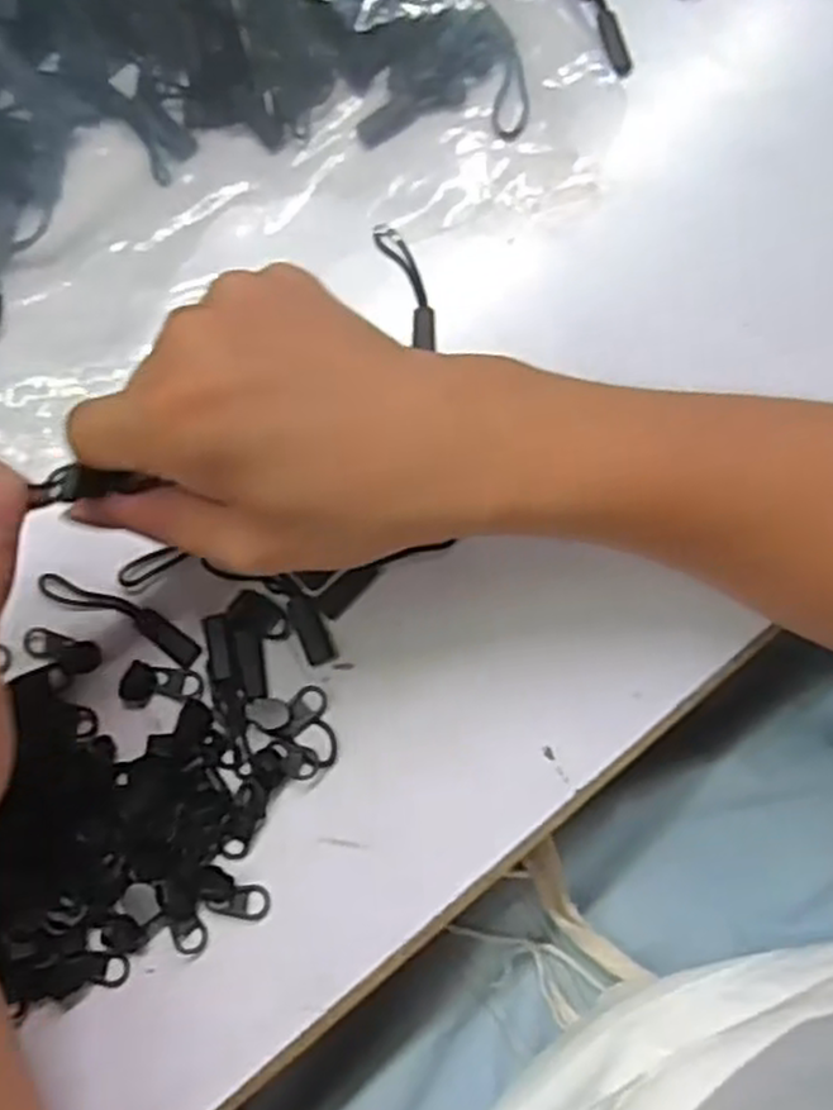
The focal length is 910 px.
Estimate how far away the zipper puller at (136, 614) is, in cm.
31.2
